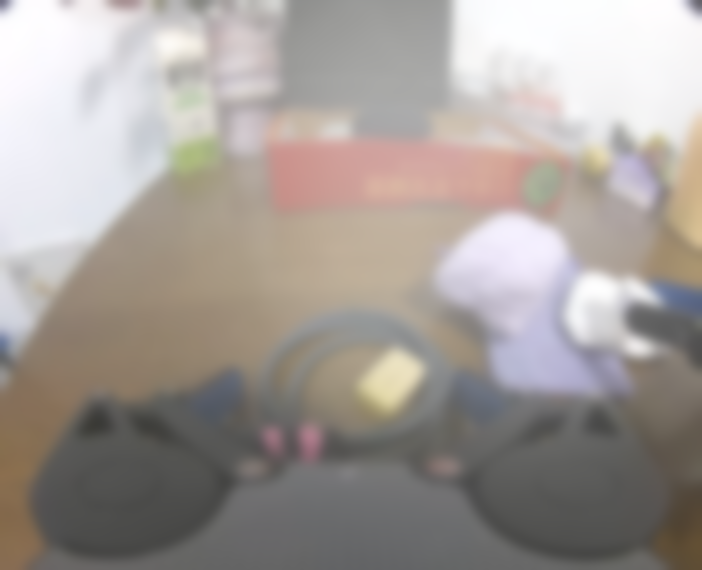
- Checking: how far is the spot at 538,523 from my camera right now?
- 0.038 metres.
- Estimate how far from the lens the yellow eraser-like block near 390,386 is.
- 0.141 metres.
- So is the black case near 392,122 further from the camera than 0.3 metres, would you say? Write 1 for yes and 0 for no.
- 0
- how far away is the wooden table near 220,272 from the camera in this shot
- 0.231 metres.
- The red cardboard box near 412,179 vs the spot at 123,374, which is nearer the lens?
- The spot at 123,374.
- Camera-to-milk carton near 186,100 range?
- 0.361 metres.
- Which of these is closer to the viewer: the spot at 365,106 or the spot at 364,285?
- The spot at 364,285.
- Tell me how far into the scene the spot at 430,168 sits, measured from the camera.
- 0.283 metres.
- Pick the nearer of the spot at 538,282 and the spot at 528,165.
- The spot at 538,282.
